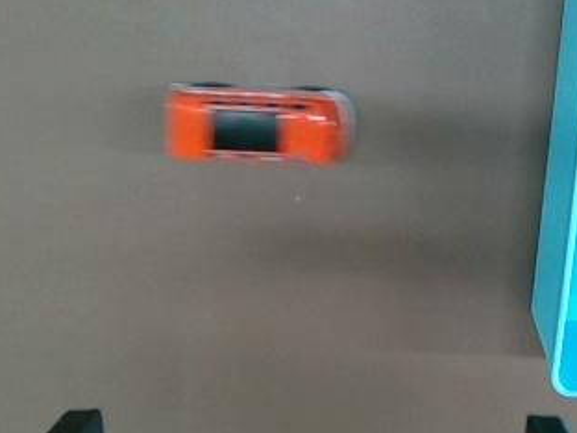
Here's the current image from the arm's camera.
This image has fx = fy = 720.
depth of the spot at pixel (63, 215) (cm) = 57.0
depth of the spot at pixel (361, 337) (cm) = 57.5
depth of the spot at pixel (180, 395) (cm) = 60.3
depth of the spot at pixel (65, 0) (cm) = 52.5
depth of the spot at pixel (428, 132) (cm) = 52.5
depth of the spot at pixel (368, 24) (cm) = 50.8
